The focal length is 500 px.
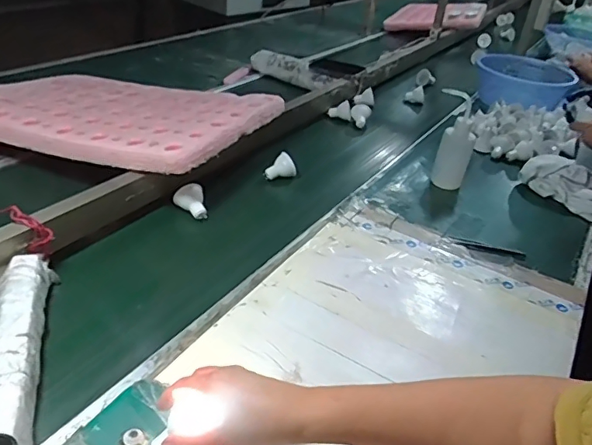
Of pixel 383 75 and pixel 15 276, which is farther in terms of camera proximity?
pixel 383 75

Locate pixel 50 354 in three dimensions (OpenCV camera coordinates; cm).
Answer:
(-27.4, 14.9, 57.4)

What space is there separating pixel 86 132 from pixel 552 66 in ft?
4.458

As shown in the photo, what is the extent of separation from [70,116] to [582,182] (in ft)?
3.136

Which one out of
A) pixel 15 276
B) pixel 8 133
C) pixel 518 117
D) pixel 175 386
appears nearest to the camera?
pixel 175 386

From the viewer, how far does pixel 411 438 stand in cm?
37.0

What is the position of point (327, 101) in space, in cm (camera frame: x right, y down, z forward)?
(8.3, -30.1, 127.1)

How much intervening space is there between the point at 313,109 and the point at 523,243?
2.069 feet

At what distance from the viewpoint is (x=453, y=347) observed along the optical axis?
2.010 feet

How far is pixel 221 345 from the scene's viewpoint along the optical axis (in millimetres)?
582

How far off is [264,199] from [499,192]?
0.479m

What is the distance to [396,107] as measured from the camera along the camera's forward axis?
1.431 m

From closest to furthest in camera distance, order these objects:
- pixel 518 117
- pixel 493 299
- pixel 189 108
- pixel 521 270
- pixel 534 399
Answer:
pixel 534 399, pixel 493 299, pixel 521 270, pixel 189 108, pixel 518 117

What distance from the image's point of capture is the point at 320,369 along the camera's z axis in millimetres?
567

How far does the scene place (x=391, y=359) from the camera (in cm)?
58.9

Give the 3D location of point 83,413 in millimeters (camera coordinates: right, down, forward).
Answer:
(-211, 192, 506)

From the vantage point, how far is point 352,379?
559mm

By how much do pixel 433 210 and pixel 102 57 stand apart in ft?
3.619

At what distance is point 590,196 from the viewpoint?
92.3 cm

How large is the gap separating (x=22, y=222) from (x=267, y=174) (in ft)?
1.402

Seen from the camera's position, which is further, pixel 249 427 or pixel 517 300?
pixel 517 300

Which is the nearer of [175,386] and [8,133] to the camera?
[175,386]

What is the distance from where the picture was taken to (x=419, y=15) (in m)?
2.219
